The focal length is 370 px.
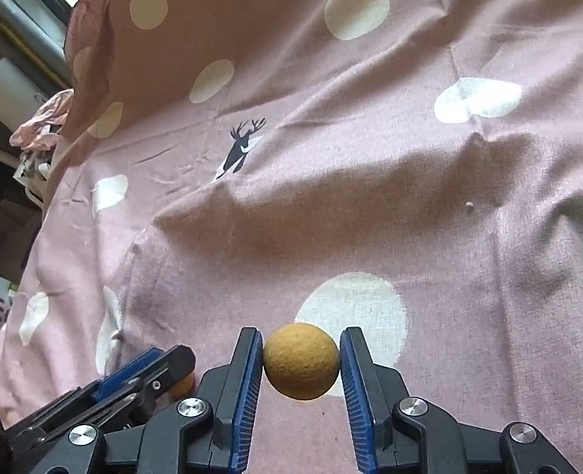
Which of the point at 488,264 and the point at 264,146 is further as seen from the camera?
the point at 264,146

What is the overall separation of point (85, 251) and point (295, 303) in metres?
0.28

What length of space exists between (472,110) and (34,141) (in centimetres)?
70.4

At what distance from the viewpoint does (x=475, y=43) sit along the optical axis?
0.25 metres

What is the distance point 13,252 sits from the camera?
150.9 cm

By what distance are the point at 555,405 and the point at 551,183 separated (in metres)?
0.10

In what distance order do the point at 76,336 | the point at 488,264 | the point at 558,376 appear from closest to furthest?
the point at 558,376
the point at 488,264
the point at 76,336

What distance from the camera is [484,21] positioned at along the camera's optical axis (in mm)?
250

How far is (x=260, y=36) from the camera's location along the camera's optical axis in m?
0.39

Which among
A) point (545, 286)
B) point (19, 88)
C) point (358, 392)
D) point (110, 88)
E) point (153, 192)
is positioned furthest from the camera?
point (19, 88)

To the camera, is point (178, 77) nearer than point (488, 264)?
No

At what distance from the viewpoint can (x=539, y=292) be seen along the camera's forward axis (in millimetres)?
131

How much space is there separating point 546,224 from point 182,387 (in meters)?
0.22

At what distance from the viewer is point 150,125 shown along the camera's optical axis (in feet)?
1.43

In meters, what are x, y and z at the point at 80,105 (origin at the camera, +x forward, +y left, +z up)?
(0.498, 0.343, 0.214)

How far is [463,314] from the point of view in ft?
0.53

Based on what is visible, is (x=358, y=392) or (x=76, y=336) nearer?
(x=358, y=392)

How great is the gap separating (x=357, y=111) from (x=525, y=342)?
7.81 inches

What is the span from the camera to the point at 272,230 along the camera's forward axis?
235mm

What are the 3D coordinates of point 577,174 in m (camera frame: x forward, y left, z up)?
(0.144, -0.146, 0.033)

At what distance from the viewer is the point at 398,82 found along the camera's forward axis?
0.26 metres

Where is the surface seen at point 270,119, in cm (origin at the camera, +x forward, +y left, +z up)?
(32.4, 1.9, 10.7)

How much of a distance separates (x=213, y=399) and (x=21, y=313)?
44.0 cm
